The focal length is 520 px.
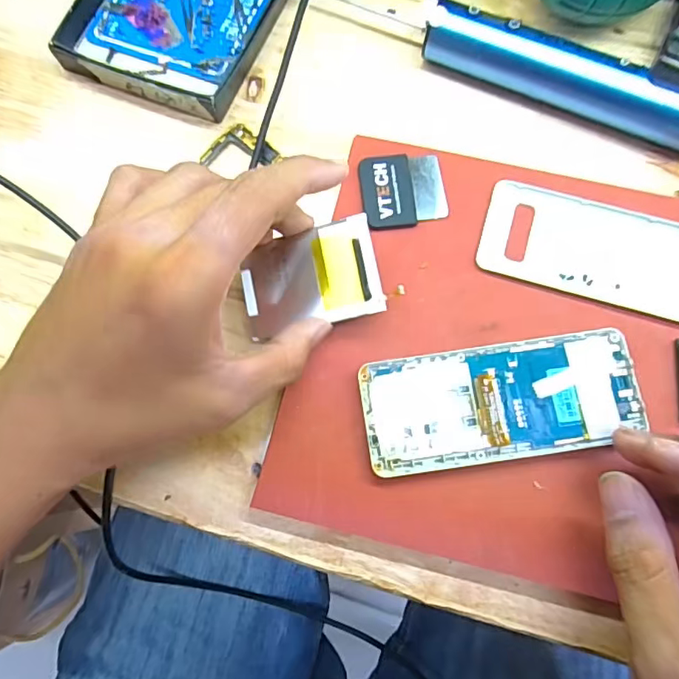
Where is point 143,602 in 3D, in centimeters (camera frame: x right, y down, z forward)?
(-12.3, 16.6, 32.9)

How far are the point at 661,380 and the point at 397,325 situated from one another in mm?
120

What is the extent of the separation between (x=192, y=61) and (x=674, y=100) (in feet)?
0.817

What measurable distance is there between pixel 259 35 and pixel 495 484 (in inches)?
10.71

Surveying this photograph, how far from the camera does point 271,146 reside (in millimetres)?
277

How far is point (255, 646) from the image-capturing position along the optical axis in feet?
1.132

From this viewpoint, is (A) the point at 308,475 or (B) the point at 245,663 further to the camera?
(B) the point at 245,663

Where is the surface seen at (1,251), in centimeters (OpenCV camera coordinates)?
(-17.5, -4.5, 26.9)

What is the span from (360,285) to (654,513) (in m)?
0.144

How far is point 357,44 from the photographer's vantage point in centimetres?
29.8

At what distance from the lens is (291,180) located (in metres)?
0.180

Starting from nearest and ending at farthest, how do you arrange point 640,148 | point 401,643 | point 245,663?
point 640,148, point 245,663, point 401,643

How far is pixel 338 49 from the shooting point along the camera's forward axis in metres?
0.296

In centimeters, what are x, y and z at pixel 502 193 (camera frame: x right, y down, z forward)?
(8.2, -7.4, 26.2)

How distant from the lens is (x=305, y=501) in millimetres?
227

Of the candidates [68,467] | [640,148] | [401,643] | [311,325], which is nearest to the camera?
[68,467]

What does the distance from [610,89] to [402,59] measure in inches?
4.42

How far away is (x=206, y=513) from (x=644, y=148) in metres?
0.290

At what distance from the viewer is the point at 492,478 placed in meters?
0.227

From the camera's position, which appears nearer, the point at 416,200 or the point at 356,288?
the point at 356,288

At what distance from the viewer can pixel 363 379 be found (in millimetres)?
236

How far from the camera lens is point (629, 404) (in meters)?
0.230

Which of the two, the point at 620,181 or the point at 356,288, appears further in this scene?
the point at 620,181
